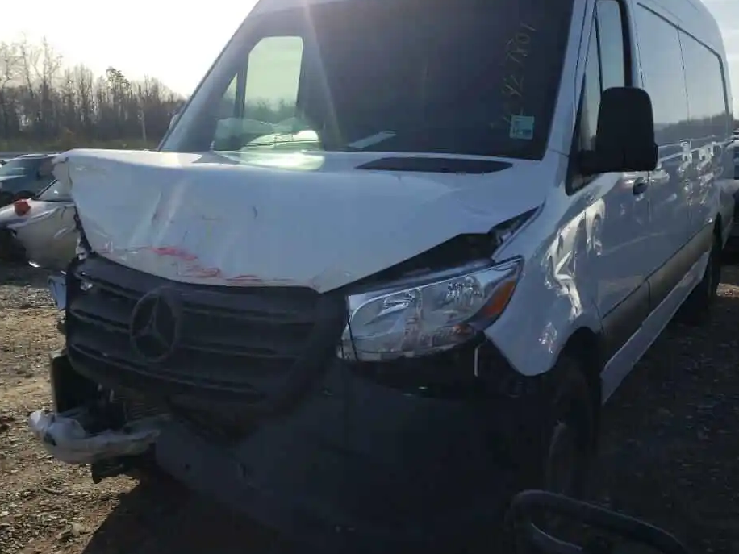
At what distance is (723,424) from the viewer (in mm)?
4889

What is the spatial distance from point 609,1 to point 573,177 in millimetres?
1132

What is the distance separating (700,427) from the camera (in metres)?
4.84

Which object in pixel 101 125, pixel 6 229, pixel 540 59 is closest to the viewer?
pixel 540 59

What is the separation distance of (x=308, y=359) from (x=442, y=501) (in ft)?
1.89

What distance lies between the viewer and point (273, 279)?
2.42 metres

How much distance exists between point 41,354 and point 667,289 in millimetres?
4996

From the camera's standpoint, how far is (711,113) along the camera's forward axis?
6.93 metres

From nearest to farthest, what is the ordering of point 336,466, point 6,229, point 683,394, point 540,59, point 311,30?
point 336,466
point 540,59
point 311,30
point 683,394
point 6,229

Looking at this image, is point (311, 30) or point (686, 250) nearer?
point (311, 30)

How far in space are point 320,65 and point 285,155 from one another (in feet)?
2.03

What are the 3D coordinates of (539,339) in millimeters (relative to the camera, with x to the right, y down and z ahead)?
(549, 201, 2597)

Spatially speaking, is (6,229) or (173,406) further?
(6,229)

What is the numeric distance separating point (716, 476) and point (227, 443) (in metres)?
2.82

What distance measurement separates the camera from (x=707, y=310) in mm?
7411

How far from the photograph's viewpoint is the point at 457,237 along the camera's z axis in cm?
241

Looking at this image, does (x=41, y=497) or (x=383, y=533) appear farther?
(x=41, y=497)

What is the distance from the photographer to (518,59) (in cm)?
323

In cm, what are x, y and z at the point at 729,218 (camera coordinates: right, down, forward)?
(369, -60, 823)

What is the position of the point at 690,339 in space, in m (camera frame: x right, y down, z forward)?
(2.77, 0.54, 6.93)

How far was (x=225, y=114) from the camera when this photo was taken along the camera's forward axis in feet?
12.7

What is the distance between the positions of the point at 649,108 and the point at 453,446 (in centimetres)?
153

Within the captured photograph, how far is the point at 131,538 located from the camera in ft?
11.7
